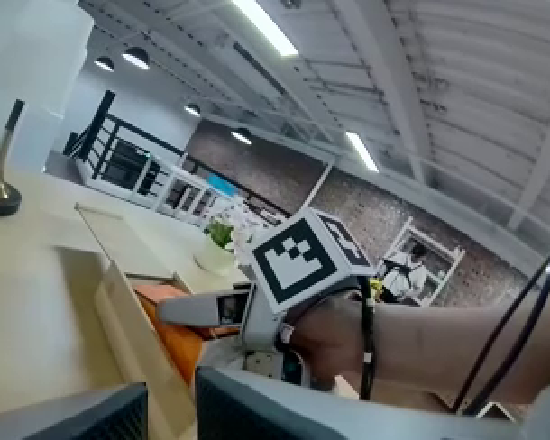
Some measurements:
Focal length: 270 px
<question>distance from camera to the surface at (150, 91) (feet)? Format: JSON</question>
<answer>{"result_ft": 15.8}</answer>
<question>What is the depth value of the surface at (128, 109) (feet)? Format: JSON</question>
<answer>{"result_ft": 15.2}</answer>
<question>Please report how much more distance separates the camera from the surface at (197, 11) than from the surface at (330, 410). In feet, please. Format: JSON</question>
<answer>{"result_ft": 9.8}</answer>
<question>How far does the surface at (197, 11) sit from the surface at (137, 197) (feet)? Format: JSON</question>
<answer>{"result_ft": 8.7}</answer>
<question>What's the range from the camera to the surface at (298, 159) (feet)? Format: JSON</question>
<answer>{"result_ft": 17.3}</answer>
